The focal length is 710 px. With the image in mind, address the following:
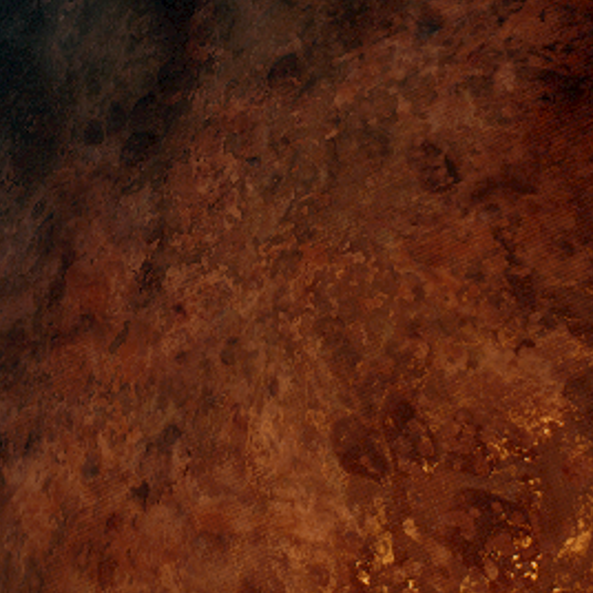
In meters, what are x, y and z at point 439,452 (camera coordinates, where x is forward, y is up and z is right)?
(2.27, -0.42, 0.39)

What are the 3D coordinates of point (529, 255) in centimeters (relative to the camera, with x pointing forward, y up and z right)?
(222, 14, 67)

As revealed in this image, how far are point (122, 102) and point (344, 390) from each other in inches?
78.2

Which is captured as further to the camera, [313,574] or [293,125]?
[293,125]

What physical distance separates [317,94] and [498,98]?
73 cm

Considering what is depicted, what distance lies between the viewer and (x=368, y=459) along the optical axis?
2369 millimetres

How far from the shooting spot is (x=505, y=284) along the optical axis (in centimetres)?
224

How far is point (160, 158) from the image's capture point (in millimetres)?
3240

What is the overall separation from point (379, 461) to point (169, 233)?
1.30m

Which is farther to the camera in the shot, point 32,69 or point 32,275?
point 32,69

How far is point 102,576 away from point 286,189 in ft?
5.10

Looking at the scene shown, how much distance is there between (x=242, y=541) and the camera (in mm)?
2531

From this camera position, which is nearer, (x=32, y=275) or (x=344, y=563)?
(x=344, y=563)

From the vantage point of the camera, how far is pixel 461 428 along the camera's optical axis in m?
2.24

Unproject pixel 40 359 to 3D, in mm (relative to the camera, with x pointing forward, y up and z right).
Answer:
(3308, -279, -1198)

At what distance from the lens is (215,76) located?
10.4ft

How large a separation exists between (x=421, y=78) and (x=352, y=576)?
5.24 ft

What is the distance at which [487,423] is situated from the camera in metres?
2.22

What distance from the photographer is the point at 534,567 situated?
210 cm

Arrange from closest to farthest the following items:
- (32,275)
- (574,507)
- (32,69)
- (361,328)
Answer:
(574,507) → (361,328) → (32,275) → (32,69)

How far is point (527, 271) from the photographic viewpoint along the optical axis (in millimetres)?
2228

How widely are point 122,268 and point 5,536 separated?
3.93ft

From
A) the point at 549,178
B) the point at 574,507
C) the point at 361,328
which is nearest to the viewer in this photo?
the point at 574,507
